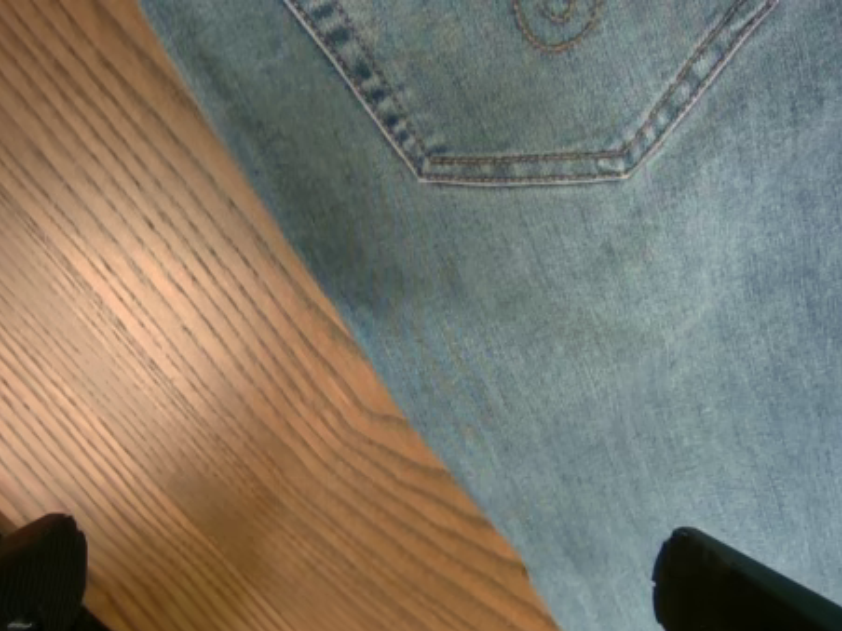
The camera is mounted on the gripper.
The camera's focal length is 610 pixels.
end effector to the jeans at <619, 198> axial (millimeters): 131
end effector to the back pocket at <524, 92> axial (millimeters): 133
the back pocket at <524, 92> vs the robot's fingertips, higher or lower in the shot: higher
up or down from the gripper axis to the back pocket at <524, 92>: up
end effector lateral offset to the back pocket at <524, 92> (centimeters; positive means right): +4.8
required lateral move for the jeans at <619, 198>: right
